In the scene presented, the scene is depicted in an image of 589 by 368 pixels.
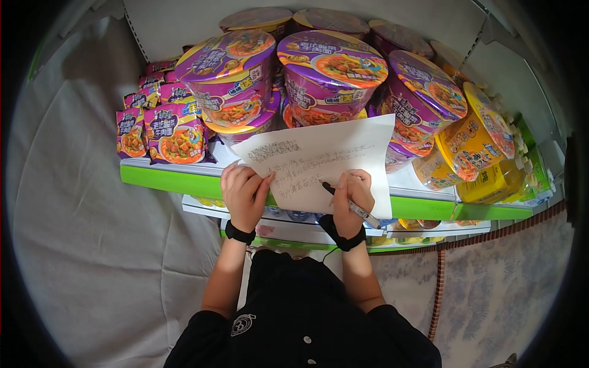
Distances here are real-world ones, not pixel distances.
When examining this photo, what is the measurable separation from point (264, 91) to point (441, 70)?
28.3 centimetres

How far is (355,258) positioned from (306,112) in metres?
0.274

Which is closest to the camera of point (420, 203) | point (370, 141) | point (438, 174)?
point (370, 141)

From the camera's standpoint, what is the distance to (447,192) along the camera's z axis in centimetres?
34.2

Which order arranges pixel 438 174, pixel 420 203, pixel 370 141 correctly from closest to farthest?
pixel 370 141 → pixel 438 174 → pixel 420 203

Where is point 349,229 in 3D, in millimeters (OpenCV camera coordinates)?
(92, 82, 294)

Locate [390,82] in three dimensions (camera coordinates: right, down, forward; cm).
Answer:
(12.8, -12.8, 19.9)

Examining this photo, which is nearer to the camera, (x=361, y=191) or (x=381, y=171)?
(x=361, y=191)

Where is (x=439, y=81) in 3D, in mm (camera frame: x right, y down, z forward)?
(210, -143, 181)

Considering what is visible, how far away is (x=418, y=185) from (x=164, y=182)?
703mm

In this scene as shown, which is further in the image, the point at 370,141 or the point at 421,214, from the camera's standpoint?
the point at 421,214

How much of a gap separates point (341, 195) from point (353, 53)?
0.195 metres

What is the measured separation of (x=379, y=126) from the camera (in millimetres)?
201

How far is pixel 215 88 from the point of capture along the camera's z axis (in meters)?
0.179

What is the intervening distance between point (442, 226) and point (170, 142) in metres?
1.091

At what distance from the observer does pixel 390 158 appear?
11.34 inches

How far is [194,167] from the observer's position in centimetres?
33.8

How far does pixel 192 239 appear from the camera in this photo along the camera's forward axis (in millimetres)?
831

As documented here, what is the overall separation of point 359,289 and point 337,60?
40.2 cm

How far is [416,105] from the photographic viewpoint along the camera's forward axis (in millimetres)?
178

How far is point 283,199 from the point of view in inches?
13.62

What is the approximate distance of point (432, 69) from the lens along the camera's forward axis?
0.191m
